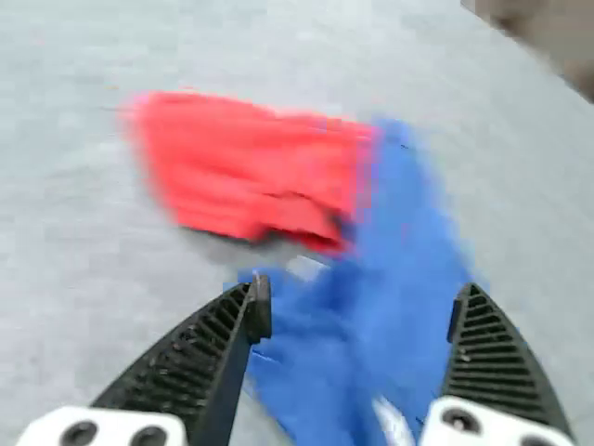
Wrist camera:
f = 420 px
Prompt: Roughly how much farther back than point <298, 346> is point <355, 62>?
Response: 11 cm

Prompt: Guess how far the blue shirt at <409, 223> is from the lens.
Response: 32 cm

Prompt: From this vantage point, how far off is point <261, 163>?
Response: 31 cm

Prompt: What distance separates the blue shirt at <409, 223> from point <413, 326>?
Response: 8 cm

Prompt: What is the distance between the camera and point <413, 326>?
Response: 29 cm

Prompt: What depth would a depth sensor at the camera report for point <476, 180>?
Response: 34 cm

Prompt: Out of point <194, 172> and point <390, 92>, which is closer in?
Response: Point <194, 172>

